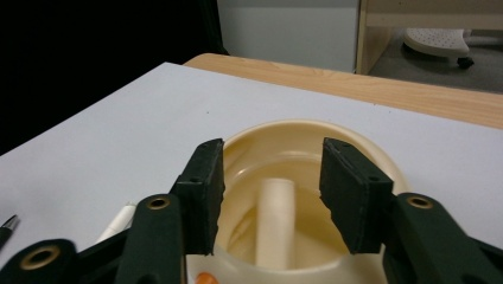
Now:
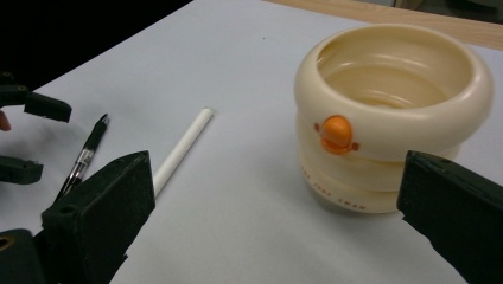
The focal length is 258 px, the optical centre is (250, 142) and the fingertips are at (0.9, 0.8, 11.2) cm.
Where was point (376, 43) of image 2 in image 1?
[286, 139]
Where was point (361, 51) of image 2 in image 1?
[272, 148]
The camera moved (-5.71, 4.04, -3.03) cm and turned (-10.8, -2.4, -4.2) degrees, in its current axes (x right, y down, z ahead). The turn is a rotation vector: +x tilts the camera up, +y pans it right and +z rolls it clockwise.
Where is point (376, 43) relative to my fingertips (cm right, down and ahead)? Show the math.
In image 1: (286, 139)
Lens distortion: small
With the camera's turn undone = (286, 139) rotated by (10.8, 2.4, 4.2) degrees = (300, 93)
Parallax in x = 300 - 376 = -76 px
Pixels from centre = 300 - 250 = 50 px
Depth = (focal length · move right - pixels from centre · move ahead) / parallax = (258 · (-5.71) - 50 · (-3.03)) / (-76) = (-1473.18 - (-151.5)) / (-76) = -1321.68 / (-76) = 17.4 cm
Right of the camera ≈ 8.6 cm
Down from the camera ≈ -6.8 cm
Offset = (right, down, depth) - fingertips = (8.6, -6.8, 17.4) - (0.9, 0.8, 11.2) = (7.7, -7.6, 6.2) cm
Between the fingers? no
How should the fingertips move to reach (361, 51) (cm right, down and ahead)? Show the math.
In image 1: (272, 148)
Lens distortion: small
With the camera's turn undone = (272, 148) rotated by (10.8, 2.4, 4.2) degrees = (285, 101)
Parallax in x = 285 - 361 = -76 px
Pixels from centre = 285 - 250 = 35 px
Depth = (focal length · move right - pixels from centre · move ahead) / parallax = (258 · (-5.71) - 35 · (-3.03)) / (-76) = (-1473.18 - (-106.05)) / (-76) = -1367.13 / (-76) = 18.0 cm
Right of the camera = (x - centre x) · depth / focal length = (361 - 250) · 18.0 / 258 = 7.7 cm
Down from the camera = (y - centre y) · depth / focal length = (51 - 142) · 18.0 / 258 = -6.3 cm
Offset = (right, down, depth) - fingertips = (7.7, -6.3, 18.0) - (0.9, 0.8, 11.2) = (6.8, -7.1, 6.8) cm
Between the fingers? no
